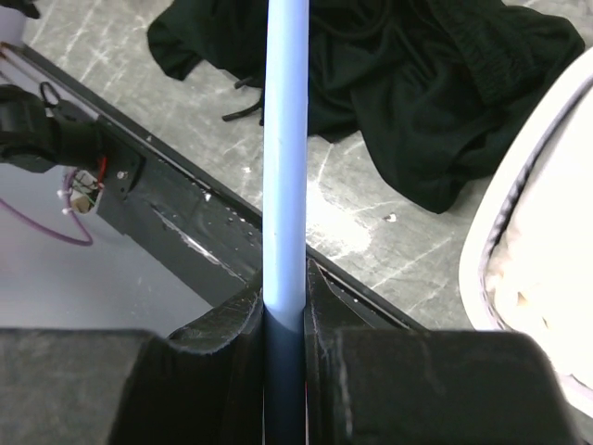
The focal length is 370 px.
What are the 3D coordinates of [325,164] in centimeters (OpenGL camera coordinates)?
(2.3, 5.9, -38.5)

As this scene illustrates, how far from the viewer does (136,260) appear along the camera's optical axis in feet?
1.64

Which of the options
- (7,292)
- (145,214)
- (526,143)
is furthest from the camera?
(7,292)

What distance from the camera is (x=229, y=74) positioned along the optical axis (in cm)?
43.2

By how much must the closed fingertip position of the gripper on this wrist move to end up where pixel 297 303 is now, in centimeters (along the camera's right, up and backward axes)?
(0.4, -0.3, 5.6)

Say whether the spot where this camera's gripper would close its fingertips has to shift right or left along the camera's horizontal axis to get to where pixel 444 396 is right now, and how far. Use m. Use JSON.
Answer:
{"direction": "right", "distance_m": 0.017}

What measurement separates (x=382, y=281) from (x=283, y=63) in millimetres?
301

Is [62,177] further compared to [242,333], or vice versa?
[62,177]

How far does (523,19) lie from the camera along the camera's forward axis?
0.28 m

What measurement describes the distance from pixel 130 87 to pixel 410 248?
0.43m

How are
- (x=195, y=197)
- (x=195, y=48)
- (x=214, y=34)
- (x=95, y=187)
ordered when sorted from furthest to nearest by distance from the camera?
(x=95, y=187)
(x=195, y=197)
(x=195, y=48)
(x=214, y=34)

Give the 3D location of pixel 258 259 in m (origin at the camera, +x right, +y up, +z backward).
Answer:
(-0.053, -0.044, -0.421)

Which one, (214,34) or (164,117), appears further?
(164,117)

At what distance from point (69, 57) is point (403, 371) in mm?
692

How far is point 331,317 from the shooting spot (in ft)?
0.28

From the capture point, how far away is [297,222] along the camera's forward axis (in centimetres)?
9.3

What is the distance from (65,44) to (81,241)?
30.5cm

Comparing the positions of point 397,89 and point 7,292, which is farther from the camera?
point 7,292

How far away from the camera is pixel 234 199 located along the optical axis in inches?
17.12

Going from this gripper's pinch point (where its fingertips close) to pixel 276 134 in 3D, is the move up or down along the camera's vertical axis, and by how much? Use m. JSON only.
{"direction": "up", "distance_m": 0.040}

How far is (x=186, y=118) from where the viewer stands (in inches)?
18.17

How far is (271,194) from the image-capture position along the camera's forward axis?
0.09 m

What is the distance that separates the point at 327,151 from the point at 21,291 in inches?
23.45

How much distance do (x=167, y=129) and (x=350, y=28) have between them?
10.89 inches

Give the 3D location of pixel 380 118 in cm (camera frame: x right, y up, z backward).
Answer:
(6.7, 8.9, -31.7)

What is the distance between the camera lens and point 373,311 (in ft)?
1.21

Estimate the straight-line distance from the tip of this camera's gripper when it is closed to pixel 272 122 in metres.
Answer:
0.07
